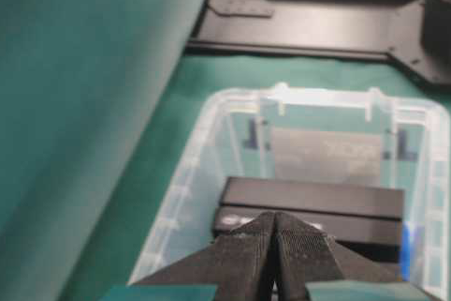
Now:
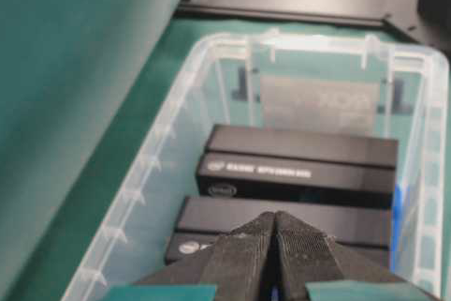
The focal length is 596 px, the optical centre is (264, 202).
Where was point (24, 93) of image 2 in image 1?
[44, 147]
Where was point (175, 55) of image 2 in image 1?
[187, 92]
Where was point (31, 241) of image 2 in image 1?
[54, 288]
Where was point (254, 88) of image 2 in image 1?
[264, 139]
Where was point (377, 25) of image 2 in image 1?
[381, 59]
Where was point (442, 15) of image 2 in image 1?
[444, 49]
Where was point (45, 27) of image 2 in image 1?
[62, 82]
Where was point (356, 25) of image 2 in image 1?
[361, 59]
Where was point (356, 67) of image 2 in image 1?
[361, 119]
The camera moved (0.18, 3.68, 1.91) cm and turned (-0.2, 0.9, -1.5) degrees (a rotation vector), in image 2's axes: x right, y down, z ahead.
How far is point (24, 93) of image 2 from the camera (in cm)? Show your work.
In image 1: (44, 147)
Lens distortion: small
Without the rotation = (44, 147) rotated by (0.2, -0.9, 1.5) degrees = (35, 139)
Shift in y = 139 - 93 = 46 px
Pixels from centre = 139 - 202 = -63 px
Depth = (focal length · move down - pixels from centre · move ahead) / shift = (596 · 3.68 - (-63) · 1.91) / 46 = (2193.28 - (-120.33)) / 46 = 2313.61 / 46 = 50.3 cm
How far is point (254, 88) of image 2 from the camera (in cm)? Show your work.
In image 1: (264, 139)
Lens distortion: small
Without the rotation = (264, 139) rotated by (0.2, -0.9, 1.5) degrees = (256, 137)
Shift in y = 137 - 88 = 49 px
Pixels from centre = 137 - 202 = -65 px
Depth = (focal length · move down - pixels from centre · move ahead) / shift = (596 · 3.68 - (-65) · 1.91) / 49 = (2193.28 - (-124.15)) / 49 = 2317.43 / 49 = 47.3 cm
